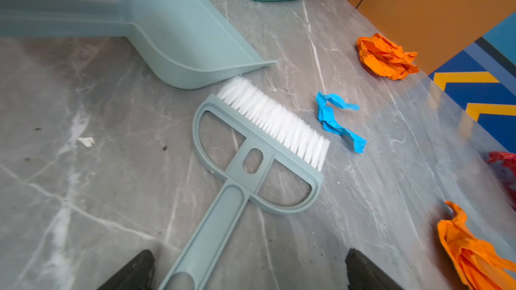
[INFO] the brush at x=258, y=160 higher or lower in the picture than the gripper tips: higher
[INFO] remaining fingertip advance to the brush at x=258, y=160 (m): 0.069
